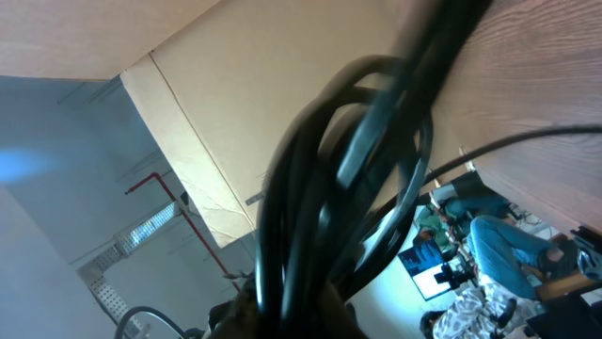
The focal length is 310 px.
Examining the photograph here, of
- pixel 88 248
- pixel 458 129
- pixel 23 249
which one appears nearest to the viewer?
pixel 458 129

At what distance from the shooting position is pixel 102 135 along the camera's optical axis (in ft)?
10.653

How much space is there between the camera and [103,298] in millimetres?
1370

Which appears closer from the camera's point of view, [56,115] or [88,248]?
[88,248]

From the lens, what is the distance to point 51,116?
112.54 inches

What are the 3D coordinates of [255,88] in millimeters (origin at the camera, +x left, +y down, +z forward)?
(135, -249, 958)

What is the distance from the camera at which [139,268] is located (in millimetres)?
2926

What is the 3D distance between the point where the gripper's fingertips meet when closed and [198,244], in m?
3.815

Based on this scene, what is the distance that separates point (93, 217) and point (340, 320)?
10.983ft

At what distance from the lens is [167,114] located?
1.028m

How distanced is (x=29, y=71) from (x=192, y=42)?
43.7 cm

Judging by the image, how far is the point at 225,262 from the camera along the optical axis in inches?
146.36

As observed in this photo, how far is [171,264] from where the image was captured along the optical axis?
3308 millimetres

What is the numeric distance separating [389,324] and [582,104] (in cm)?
402.7

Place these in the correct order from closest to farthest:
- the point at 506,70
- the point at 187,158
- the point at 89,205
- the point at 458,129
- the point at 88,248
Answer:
the point at 506,70 → the point at 458,129 → the point at 187,158 → the point at 88,248 → the point at 89,205

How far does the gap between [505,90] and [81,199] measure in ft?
10.765

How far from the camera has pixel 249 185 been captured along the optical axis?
40.94 inches

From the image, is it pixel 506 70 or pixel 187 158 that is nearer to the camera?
pixel 506 70

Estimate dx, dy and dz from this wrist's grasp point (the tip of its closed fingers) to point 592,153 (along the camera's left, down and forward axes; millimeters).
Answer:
(-343, -51, 258)

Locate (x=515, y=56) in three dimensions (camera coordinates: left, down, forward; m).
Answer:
(-0.277, -0.141, 0.386)

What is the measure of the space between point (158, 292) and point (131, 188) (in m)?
1.129

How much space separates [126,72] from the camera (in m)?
1.014

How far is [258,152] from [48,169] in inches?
102.04

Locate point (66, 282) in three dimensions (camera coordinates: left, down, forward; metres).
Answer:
(1.329, 0.654, 1.729)

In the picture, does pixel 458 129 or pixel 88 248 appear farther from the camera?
pixel 88 248

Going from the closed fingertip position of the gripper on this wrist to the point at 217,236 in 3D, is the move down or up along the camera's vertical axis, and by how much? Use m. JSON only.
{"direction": "down", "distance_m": 0.216}

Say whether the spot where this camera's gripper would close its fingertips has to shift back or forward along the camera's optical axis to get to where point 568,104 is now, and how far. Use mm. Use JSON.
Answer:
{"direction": "forward", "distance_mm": 251}
